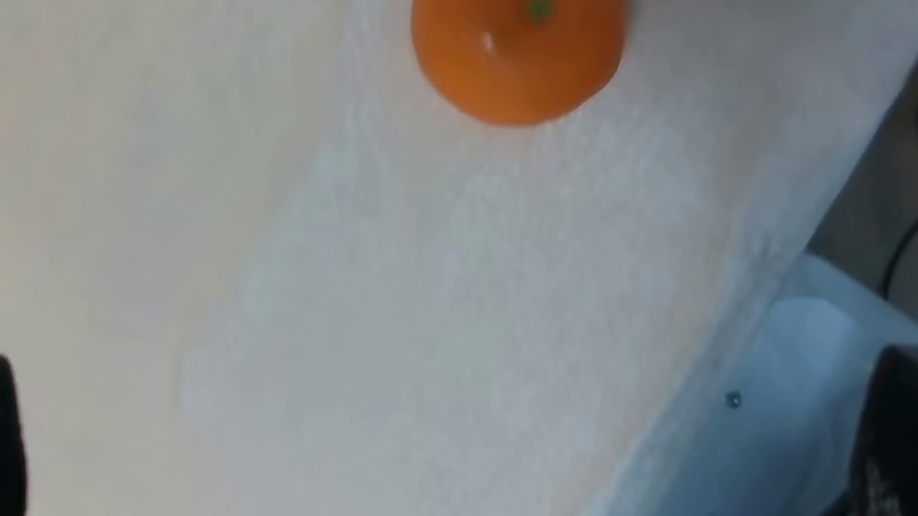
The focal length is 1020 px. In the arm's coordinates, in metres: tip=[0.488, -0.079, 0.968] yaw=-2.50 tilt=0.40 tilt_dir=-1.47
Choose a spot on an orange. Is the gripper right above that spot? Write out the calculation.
Orange: at (518, 14)
Spot straight below the gripper: (265, 216)
Error right in the picture ≈ 0.077 m
Error up in the picture ≈ 0.068 m
Picture right, in the arm's axes = (cos(yaw), sin(yaw)) = (cos(-2.50), sin(-2.50)) = (-0.801, -0.598)
Picture up, in the arm's axes = (-sin(yaw), cos(yaw)) = (0.598, -0.801)
Move = error right × picture right + error up × picture up = 0.077 × (-0.801, -0.598) + 0.068 × (0.598, -0.801) = (-0.021, -0.101) m
Goal = tip + move = (0.488, -0.079) + (-0.021, -0.101) = (0.467, -0.180) m
Distance to move = √((-0.021)² + (-0.101)²) = 0.103 m
Lined up (within 0.02 m)? 0.103 ≥ 0.02, so no
